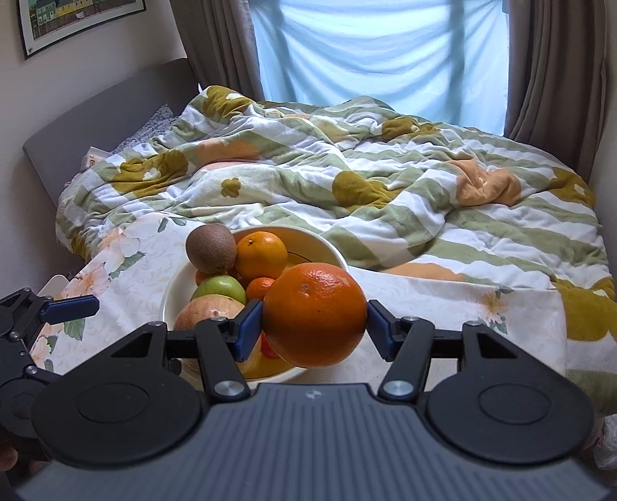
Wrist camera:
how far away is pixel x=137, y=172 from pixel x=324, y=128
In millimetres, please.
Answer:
~713 mm
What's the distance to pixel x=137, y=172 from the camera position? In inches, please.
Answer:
~36.0 in
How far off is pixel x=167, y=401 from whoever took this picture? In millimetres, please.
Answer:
~48 mm
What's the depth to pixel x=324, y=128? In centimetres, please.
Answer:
~95.0 cm
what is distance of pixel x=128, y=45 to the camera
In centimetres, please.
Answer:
~104.0 cm
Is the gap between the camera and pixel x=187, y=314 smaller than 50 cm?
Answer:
Yes
